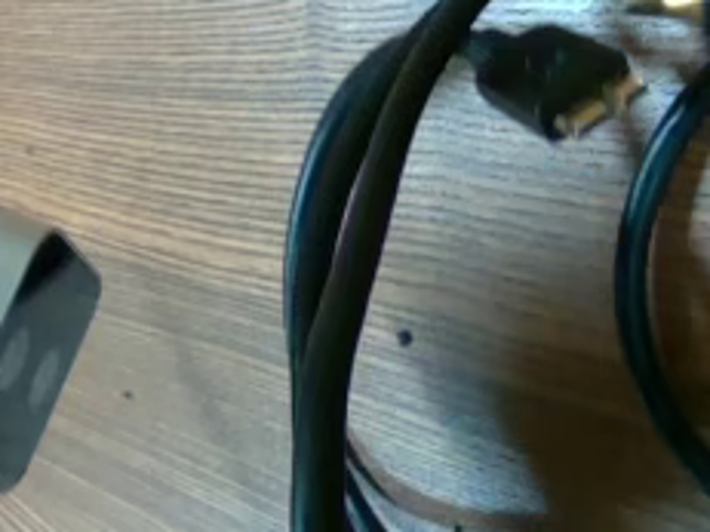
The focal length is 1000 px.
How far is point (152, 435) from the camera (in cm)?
31.4
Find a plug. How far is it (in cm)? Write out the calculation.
Location: (554, 78)
Endpoints: (528, 128), (570, 32)
Span in the image = √((570 - 528)² + (128 - 32)²) = 105 px
True span ≈ 1.8 cm
Depth = focal length × true span / span in the image = 1000 × 1.8 / 105 = 17.1 cm
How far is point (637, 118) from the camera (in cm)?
17.2
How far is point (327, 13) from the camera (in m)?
0.224
